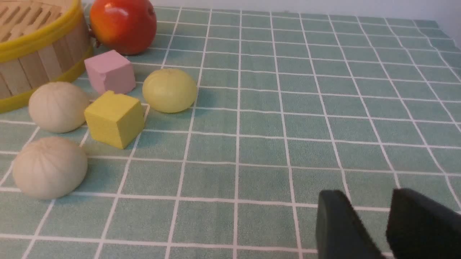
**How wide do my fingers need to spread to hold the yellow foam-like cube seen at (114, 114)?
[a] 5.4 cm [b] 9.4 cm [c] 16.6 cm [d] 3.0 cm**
[a] 5.4 cm

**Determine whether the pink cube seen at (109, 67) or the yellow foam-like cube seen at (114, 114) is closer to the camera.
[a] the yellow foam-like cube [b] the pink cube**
[a] the yellow foam-like cube

